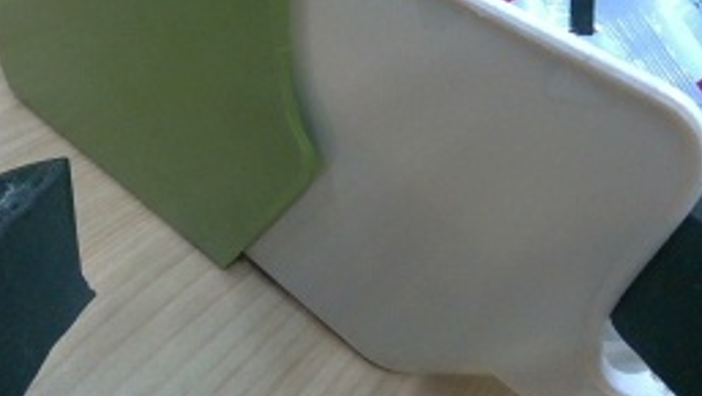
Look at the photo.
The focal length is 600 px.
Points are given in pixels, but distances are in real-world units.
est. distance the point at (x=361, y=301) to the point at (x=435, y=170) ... 6 centimetres.
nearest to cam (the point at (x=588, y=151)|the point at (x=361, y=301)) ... The point at (x=588, y=151).
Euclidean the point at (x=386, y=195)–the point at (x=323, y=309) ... 7 centimetres.
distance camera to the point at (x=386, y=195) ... 10 centimetres.
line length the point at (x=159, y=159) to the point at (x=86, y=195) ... 5 centimetres.
